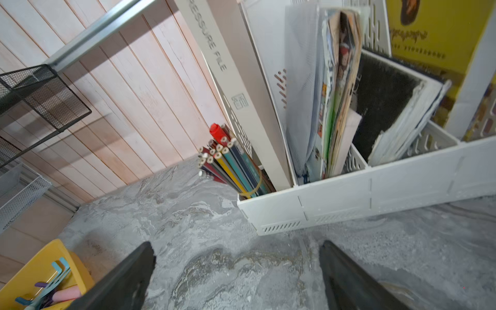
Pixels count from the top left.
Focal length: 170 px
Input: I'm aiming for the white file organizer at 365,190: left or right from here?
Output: Right
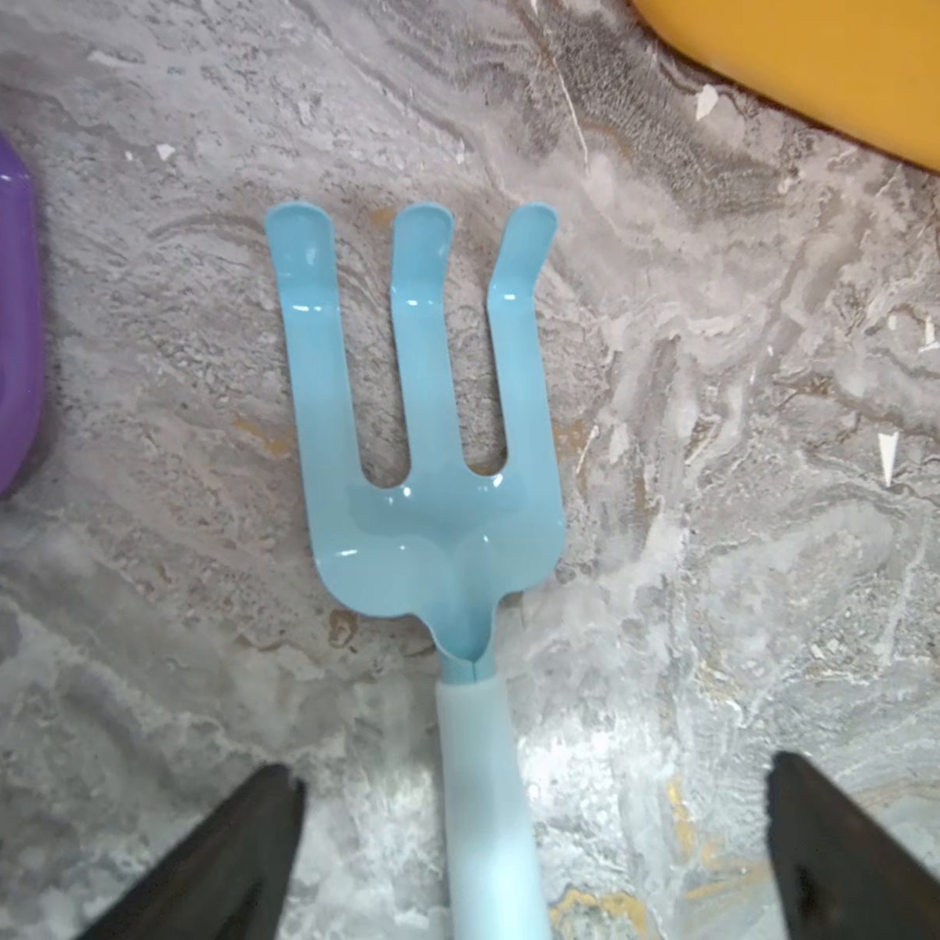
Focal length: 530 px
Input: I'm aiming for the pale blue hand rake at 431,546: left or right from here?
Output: Left
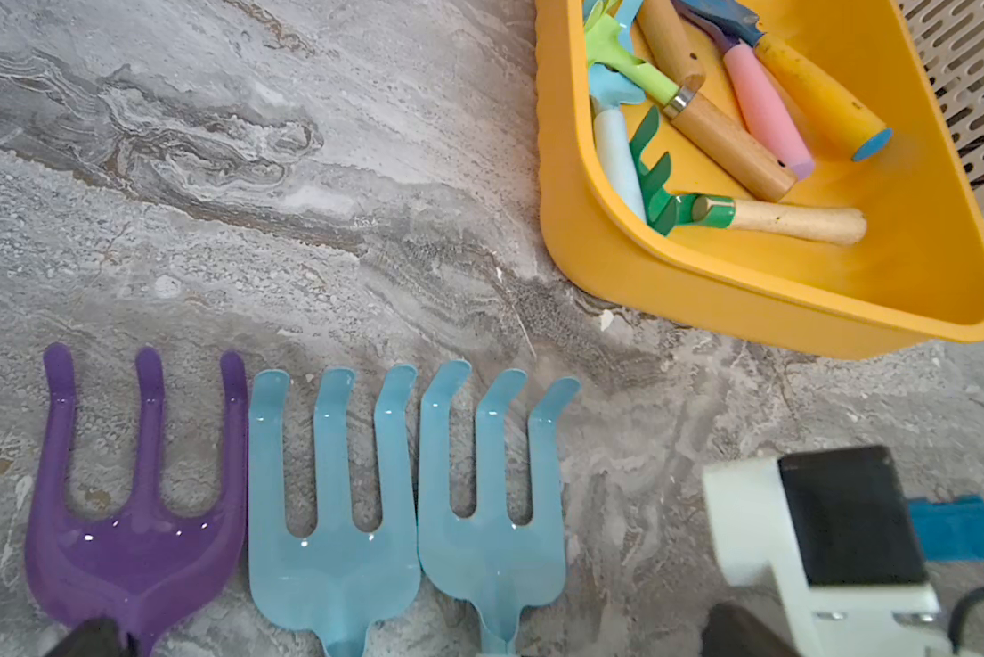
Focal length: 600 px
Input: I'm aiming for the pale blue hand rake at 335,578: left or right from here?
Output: Left
